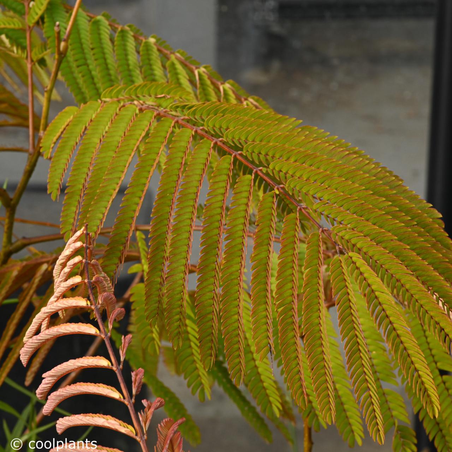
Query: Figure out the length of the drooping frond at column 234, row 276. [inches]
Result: 4.1 inches
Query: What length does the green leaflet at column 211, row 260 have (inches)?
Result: 4.3 inches
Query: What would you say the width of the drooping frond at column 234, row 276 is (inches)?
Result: 0.4 inches
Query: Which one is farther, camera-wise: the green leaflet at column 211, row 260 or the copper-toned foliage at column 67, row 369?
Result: the green leaflet
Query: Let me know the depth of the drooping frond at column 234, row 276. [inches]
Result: 15.1 inches
